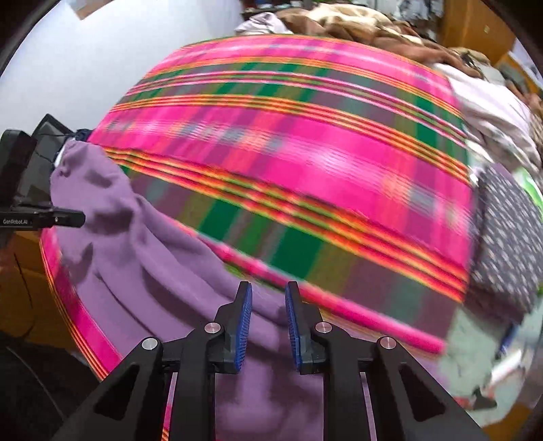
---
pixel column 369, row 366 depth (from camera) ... 6.1cm
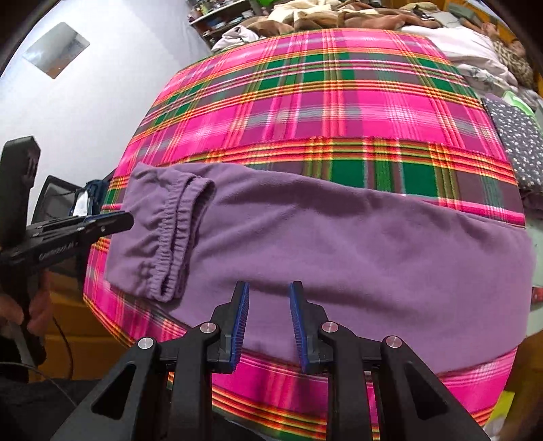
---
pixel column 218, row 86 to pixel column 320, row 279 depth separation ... 17.6cm
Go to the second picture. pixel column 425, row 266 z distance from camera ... 13.4cm
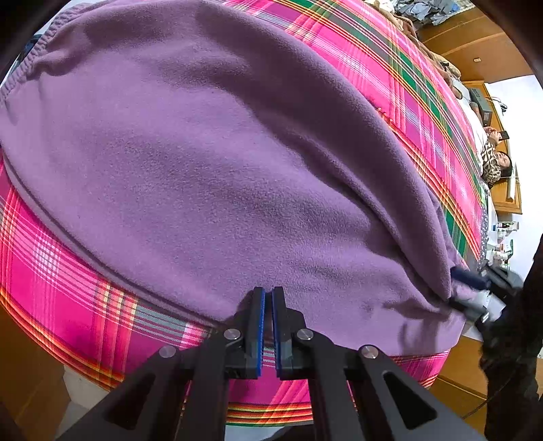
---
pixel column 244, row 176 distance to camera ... 11.0cm
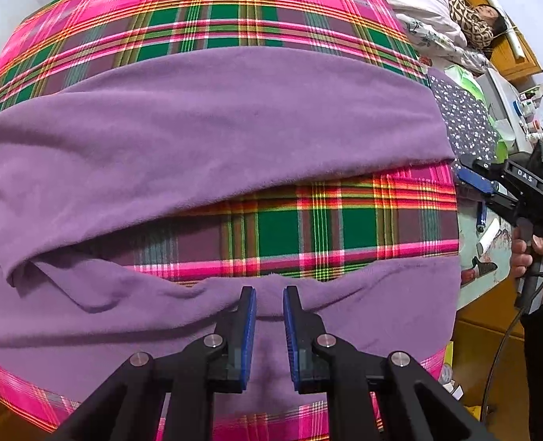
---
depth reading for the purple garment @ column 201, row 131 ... 18.9cm
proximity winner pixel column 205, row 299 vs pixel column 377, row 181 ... Pixel column 205, row 299
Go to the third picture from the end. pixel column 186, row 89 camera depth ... 39.6cm
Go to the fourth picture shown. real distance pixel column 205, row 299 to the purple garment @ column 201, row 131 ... 13.5cm
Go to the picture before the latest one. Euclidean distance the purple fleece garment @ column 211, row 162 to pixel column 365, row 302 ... 14.8cm
